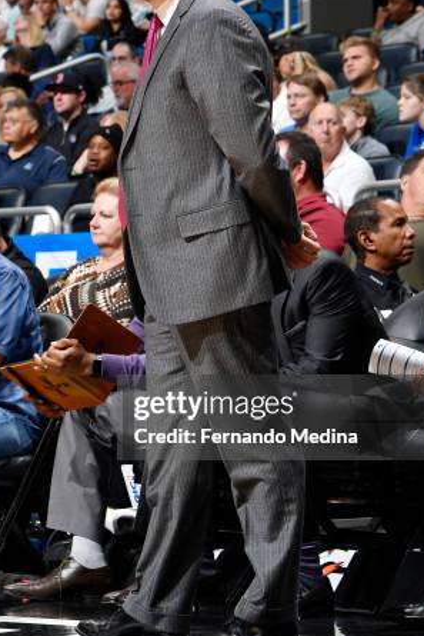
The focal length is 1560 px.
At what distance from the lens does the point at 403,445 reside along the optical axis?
4276 mm

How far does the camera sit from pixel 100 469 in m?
4.74

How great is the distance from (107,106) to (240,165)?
7.58 m

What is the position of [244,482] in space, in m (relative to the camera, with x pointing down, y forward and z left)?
(0.37, 3.57, -0.07)

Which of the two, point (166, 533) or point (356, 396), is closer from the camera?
point (166, 533)

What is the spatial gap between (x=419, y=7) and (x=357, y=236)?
647 cm

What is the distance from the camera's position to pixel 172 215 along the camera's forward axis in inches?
141

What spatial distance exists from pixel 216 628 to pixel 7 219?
444 cm

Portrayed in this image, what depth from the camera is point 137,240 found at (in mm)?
3644

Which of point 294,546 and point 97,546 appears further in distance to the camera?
point 97,546

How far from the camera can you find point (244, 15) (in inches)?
143

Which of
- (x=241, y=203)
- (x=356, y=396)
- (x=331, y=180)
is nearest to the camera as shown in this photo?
(x=241, y=203)

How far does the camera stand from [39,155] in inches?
352

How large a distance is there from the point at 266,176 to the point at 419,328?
1079 millimetres

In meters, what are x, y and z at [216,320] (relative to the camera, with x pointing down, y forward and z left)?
(0.01, 3.57, -0.01)

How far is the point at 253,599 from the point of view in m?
3.53

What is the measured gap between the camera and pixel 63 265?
724 centimetres

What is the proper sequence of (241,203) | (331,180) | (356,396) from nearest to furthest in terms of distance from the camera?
1. (241,203)
2. (356,396)
3. (331,180)

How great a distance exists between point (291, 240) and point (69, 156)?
609 centimetres

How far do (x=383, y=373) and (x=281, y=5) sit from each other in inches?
383

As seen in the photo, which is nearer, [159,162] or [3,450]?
[159,162]

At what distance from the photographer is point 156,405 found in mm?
3692

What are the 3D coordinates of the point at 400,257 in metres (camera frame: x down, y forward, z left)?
(-0.20, 5.33, -0.64)
